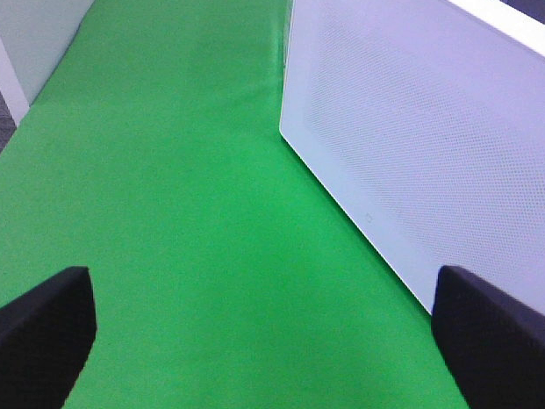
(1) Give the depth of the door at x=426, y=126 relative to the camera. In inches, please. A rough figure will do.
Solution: 12 in from the camera.
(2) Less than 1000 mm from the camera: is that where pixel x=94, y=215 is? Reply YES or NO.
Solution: YES
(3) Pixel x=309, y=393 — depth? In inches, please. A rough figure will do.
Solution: Maybe 13 in.
